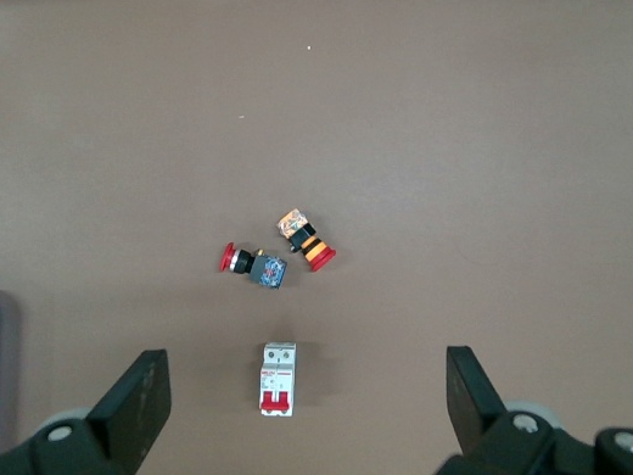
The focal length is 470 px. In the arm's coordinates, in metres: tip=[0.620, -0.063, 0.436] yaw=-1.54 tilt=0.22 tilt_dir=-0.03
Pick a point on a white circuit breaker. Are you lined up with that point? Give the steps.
White circuit breaker: pixel (278, 374)
Spot straight below the gripper: (323, 267)
Gap right in the image ~ -0.053 m
Gap up in the image ~ -0.116 m
Image right, in the arm's axes = (cos(yaw), sin(yaw)) = (cos(-1.54), sin(-1.54)) = (0.031, -1.000)
Image up, in the arm's axes = (-sin(yaw), cos(yaw)) = (1.000, 0.031)
Move = gap right * image right + gap up * image up = -0.053 * (0.031, -1.000) + (-0.116) * (1.000, 0.031) = (-0.118, 0.049) m
New position = tip + move = (0.620, -0.063) + (-0.118, 0.049) = (0.502, -0.014) m
Length of the move = sqrt((-0.118)**2 + 0.049**2) = 0.128 m
Lined up (within 0.02 m)? 0.128 >= 0.02, so no
